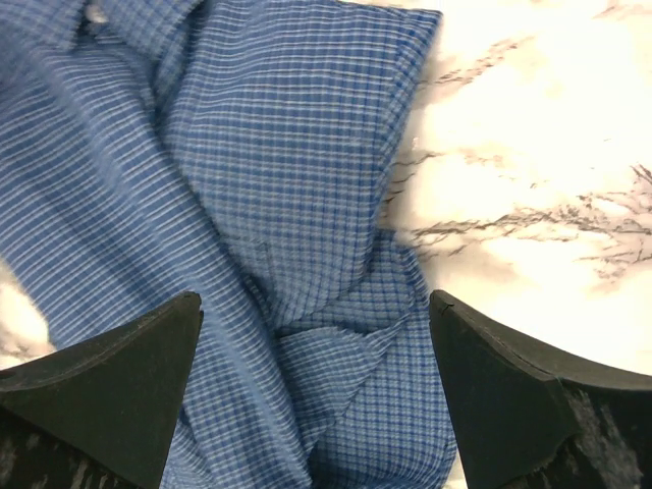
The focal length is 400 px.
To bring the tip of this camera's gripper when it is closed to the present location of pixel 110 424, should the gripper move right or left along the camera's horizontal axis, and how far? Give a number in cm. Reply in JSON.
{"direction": "left", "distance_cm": 4.2}

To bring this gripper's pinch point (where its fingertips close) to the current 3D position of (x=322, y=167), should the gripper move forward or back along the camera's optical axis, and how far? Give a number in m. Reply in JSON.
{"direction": "forward", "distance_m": 0.096}

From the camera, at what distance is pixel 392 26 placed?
231 millimetres

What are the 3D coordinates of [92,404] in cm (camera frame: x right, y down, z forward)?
(-4.8, 3.2, 8.0)

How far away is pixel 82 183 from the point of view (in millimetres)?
261

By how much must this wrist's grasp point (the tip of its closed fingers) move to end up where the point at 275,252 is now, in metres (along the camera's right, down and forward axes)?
(-0.029, -0.016, 0.118)

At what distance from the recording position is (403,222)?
0.879 feet

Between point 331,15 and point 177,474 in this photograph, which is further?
point 177,474

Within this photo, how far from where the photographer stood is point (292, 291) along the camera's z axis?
0.28m

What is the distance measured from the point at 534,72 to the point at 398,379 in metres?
0.22

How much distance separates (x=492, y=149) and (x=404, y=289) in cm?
10.2

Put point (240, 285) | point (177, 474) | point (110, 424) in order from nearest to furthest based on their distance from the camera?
1. point (110, 424)
2. point (240, 285)
3. point (177, 474)

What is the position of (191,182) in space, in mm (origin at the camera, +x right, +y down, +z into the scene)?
(-88, -41, 255)

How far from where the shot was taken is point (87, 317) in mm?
261

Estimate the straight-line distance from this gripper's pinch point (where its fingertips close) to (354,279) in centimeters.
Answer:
11.7

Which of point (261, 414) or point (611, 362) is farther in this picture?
point (261, 414)

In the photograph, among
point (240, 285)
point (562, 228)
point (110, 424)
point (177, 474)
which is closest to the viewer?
point (110, 424)

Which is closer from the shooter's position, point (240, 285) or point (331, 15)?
point (331, 15)

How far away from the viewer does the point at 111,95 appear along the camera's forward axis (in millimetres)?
248

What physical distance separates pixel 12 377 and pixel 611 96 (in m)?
0.28

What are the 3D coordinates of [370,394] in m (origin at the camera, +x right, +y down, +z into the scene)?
(0.031, 0.112, 0.303)

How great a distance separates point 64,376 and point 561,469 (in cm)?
9.1

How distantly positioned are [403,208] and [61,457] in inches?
8.94

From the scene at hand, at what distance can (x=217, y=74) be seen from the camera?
25.7 cm

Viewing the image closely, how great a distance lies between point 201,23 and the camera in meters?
0.27

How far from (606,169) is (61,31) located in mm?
334

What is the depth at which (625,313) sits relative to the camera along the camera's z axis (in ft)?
0.77
